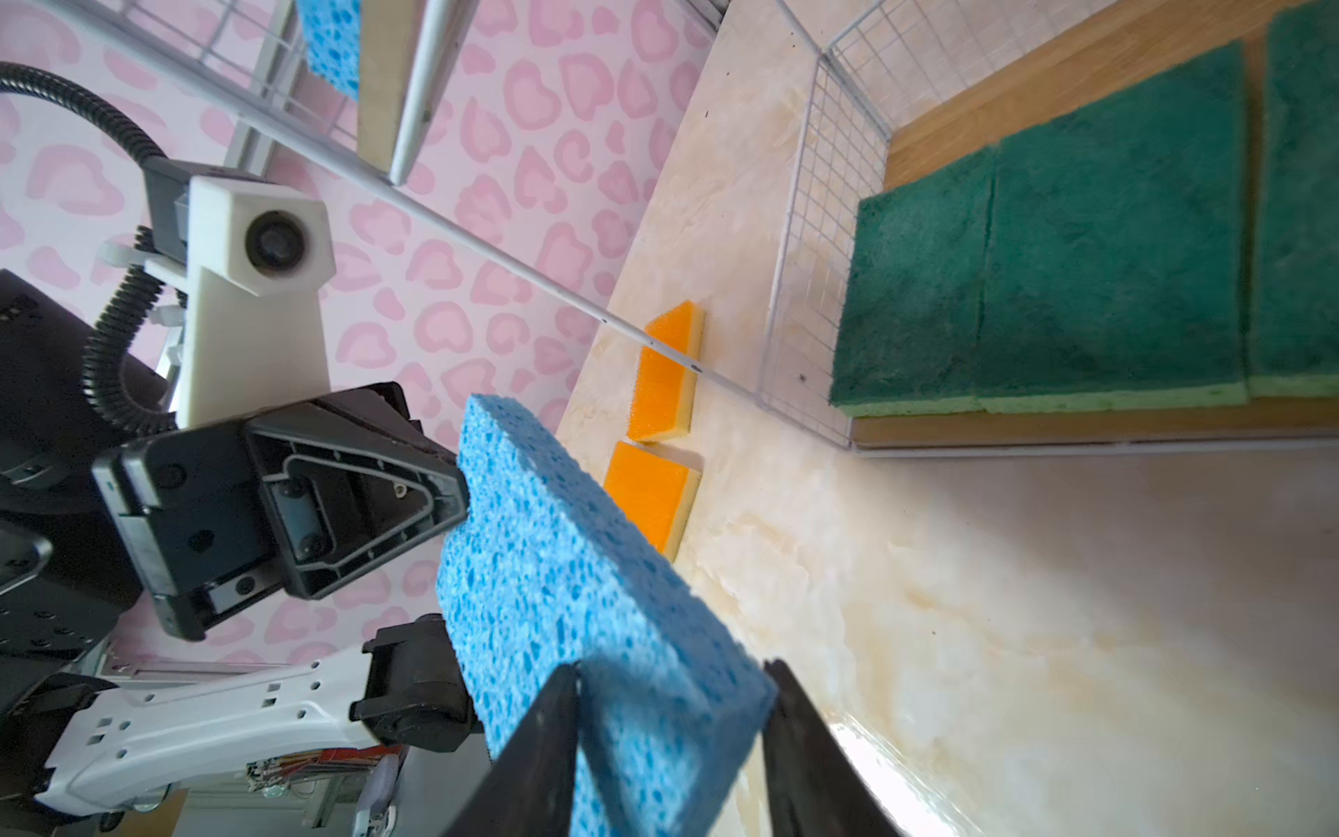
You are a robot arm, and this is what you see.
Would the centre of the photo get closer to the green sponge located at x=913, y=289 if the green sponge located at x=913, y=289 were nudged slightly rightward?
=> No.
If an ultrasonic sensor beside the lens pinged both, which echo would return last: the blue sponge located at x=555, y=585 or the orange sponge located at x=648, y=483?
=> The orange sponge.
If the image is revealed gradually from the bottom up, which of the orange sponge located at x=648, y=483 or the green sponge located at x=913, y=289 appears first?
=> The orange sponge.
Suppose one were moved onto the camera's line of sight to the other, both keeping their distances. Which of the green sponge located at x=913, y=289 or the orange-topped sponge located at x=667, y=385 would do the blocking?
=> The green sponge.
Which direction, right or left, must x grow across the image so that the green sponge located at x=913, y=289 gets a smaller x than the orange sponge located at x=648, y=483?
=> Left.
